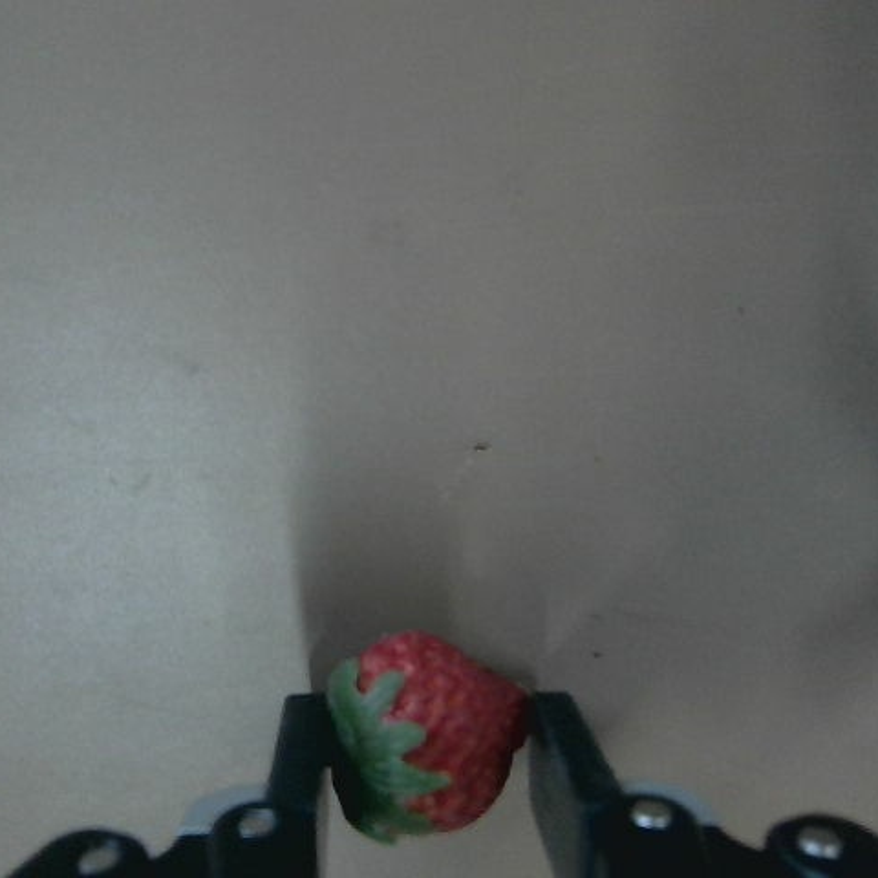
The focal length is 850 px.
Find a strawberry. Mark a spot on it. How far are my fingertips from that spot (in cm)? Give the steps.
Where the fingertips would meet: at (427, 747), depth ≈ 16.0 cm
Strawberry: at (439, 719), depth ≈ 13.6 cm
Ahead = object depth - fingertip depth = 13.6 - 16.0 = -2.4 cm
Right of the fingertips ≈ 0.0 cm
Down from the fingertips ≈ -1.3 cm
Total distance = √(ahead² + right² + down²) = √((-2.4)² + 0.0² + (-1.3)²) = 2.7 cm
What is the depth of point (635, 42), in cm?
13.0
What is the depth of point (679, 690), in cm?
15.6
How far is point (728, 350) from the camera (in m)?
0.141
